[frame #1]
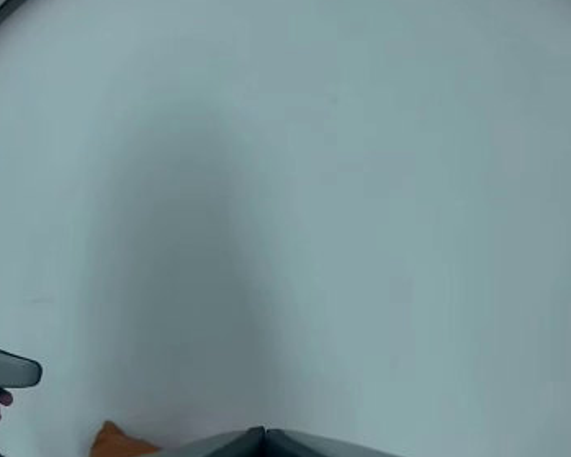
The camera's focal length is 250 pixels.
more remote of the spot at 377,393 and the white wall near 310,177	white wall near 310,177
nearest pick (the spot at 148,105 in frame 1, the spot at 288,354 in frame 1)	spot at 288,354 in frame 1
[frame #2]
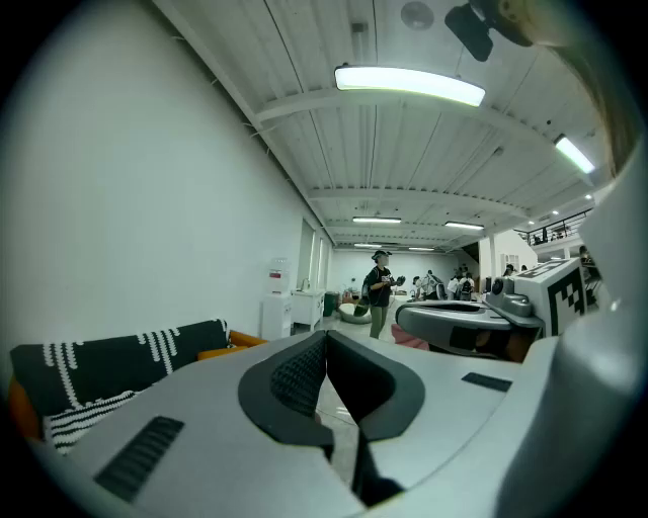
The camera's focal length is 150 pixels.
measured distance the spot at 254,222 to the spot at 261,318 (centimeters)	138
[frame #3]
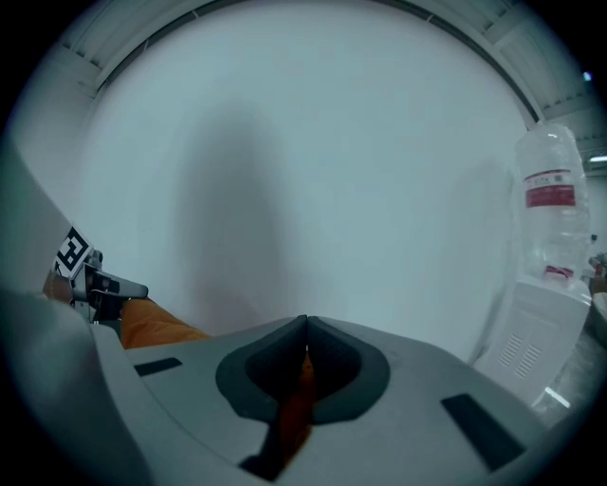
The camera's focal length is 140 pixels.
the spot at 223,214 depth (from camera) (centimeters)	30
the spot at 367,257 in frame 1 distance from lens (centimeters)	31
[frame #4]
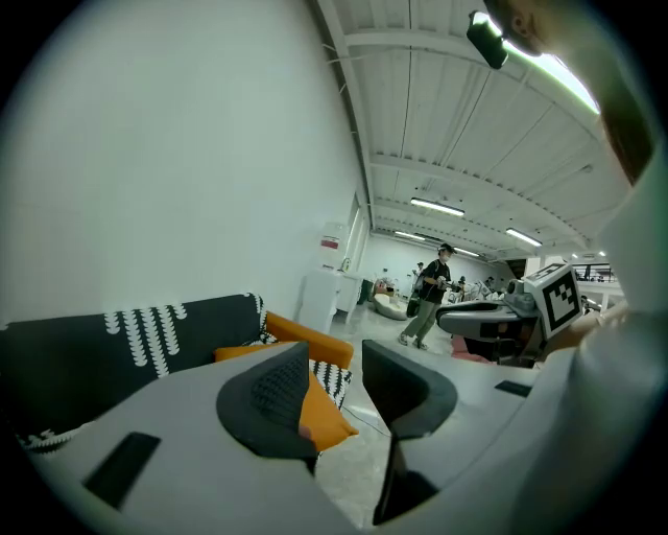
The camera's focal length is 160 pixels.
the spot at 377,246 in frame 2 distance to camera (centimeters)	545
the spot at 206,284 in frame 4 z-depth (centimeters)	64
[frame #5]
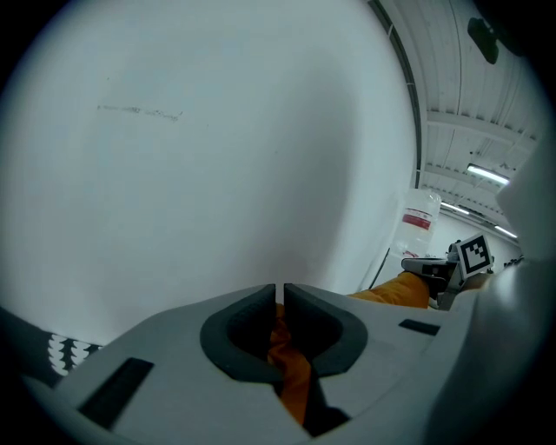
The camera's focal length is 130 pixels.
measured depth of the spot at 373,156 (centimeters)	40
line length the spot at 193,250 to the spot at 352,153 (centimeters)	41
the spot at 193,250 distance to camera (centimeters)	16
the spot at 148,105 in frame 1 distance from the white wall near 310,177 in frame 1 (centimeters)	32
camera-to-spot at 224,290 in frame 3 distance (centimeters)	31
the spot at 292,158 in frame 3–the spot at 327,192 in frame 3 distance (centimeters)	11
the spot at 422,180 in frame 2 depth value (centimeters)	252
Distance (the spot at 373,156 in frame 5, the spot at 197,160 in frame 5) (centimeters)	55
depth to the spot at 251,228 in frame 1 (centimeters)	32
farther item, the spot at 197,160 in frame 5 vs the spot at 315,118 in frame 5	spot at 315,118 in frame 5
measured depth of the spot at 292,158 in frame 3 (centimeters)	29
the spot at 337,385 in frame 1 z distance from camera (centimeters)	26
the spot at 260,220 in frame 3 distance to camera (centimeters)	30
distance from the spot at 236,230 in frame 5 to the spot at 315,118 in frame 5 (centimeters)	24
